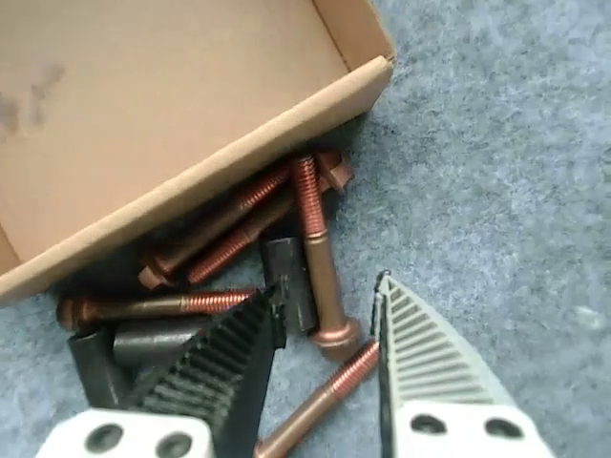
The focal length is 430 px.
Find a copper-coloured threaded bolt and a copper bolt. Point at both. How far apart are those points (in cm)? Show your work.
Copper-coloured threaded bolt: at (168, 258), depth ~ 15.9 cm
Copper bolt: at (357, 367), depth ~ 16.5 cm
Gap in the image plane ~ 8.2 cm
Depth gap = 16.5 - 15.9 = 0.6 cm
Distance = sqrt(gap in the image plane**2 + depth gap**2) = sqrt(8.2**2 + 0.6**2) = 8.2 cm
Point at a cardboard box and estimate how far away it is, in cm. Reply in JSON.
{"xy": [143, 105], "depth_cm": 16.5}
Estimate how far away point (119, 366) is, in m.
0.164
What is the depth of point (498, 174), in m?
0.163
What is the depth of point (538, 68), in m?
0.160
